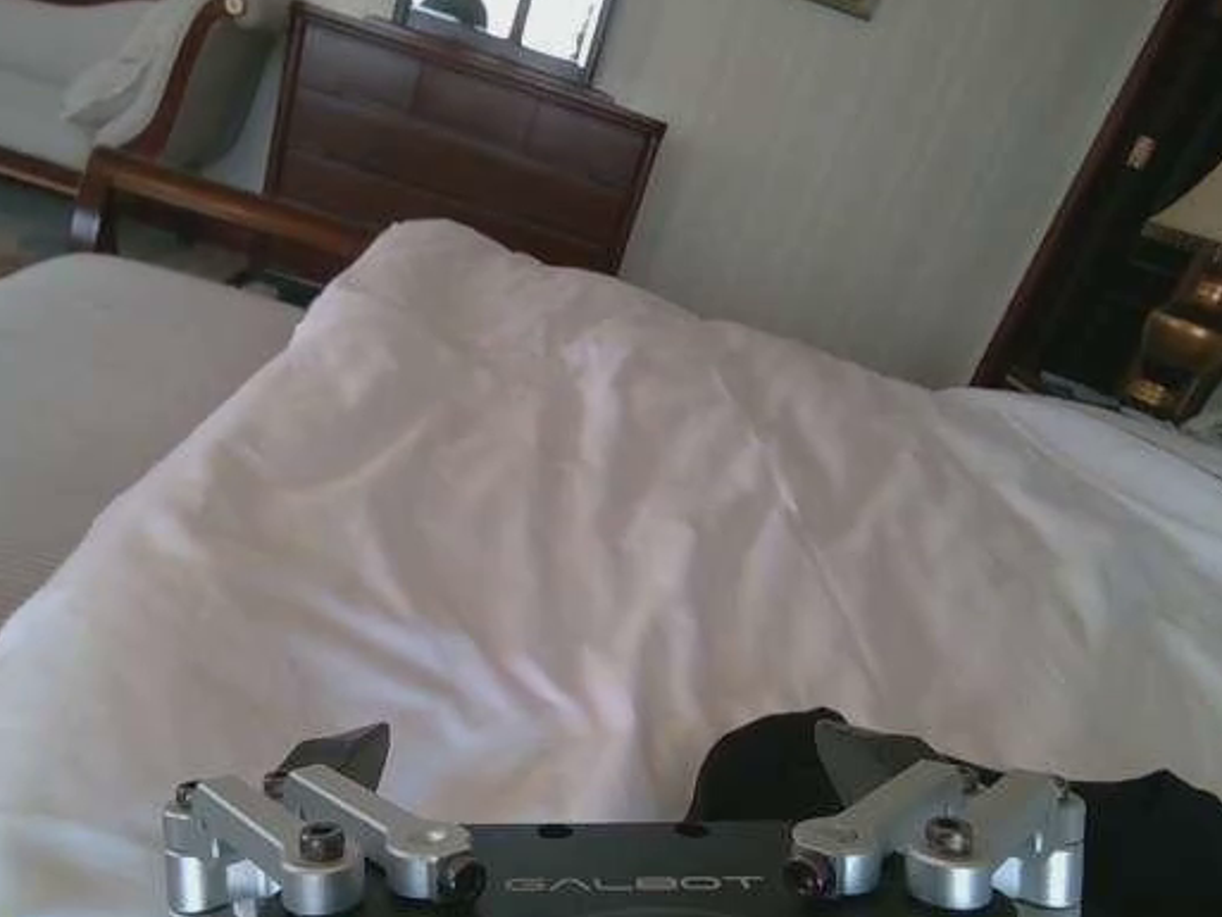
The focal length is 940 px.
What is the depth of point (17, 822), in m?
0.28
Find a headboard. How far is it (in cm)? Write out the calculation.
Pixel: (398, 127)
Opposite edges: (282, 100), (640, 202)
Span in the image = sqrt((640 - 282)^2 + (202 - 100)^2) = 372 px
Actual span: about 112.6 cm
Distance = focal length * actual span / span in the image = 940 * 112.6 / 372 = 284.5 cm
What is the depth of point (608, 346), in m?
1.15
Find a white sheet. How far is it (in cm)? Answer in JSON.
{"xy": [532, 515], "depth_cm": 67.4}
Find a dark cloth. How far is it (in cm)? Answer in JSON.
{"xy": [451, 1], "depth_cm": 308.6}
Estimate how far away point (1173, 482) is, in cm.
127.5
